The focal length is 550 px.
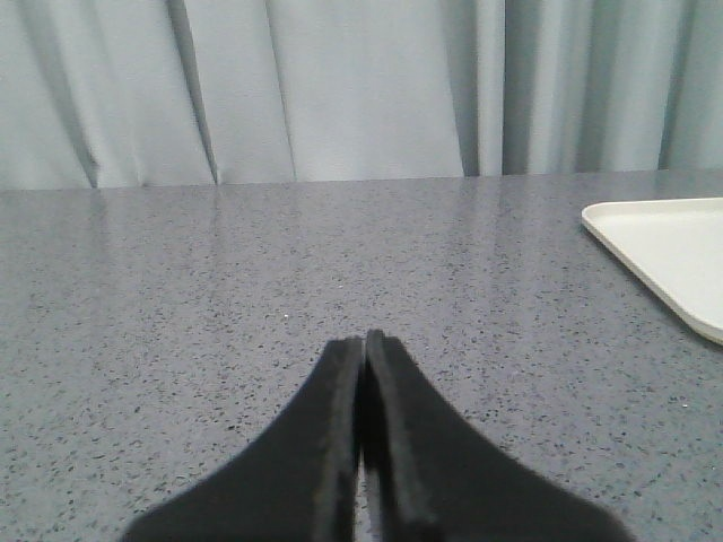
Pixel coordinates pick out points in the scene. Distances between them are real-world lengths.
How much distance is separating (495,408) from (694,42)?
535mm

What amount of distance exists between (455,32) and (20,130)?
0.47 m

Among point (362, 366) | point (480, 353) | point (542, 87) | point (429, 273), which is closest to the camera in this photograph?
point (362, 366)

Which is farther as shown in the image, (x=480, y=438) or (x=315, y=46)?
(x=315, y=46)

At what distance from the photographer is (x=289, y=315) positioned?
32.9 centimetres

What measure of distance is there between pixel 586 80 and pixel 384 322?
444 millimetres

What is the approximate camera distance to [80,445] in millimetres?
232

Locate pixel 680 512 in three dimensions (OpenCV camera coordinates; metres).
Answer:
(0.108, 0.090, 0.189)

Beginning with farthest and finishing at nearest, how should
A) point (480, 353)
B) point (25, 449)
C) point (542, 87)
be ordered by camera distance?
point (542, 87), point (480, 353), point (25, 449)

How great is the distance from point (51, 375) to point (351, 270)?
0.19m

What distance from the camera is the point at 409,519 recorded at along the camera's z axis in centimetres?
6.2

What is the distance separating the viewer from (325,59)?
1.893 feet

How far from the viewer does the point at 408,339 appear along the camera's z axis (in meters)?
0.30

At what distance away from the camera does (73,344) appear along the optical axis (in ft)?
1.01

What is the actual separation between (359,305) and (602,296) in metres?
0.15

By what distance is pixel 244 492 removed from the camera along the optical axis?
0.207ft

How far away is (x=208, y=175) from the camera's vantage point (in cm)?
61.5

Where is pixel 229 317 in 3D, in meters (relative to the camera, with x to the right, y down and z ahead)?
(-0.079, 0.043, 0.329)

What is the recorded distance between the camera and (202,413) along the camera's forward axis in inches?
9.76

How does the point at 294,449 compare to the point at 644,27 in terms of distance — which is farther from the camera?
the point at 644,27

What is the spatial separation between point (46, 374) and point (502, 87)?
493 mm

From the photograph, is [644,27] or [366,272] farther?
[644,27]

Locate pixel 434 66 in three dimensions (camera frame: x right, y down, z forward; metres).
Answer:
(0.074, -0.185, 0.572)
